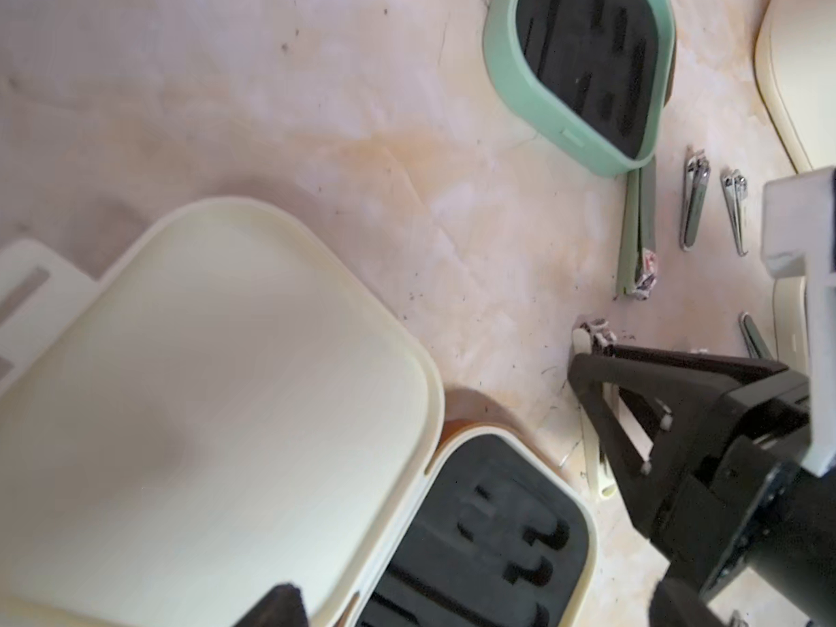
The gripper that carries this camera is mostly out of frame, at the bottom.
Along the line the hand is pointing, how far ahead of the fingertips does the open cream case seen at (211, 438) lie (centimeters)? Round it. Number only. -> 5
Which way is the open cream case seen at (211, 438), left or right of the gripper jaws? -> left
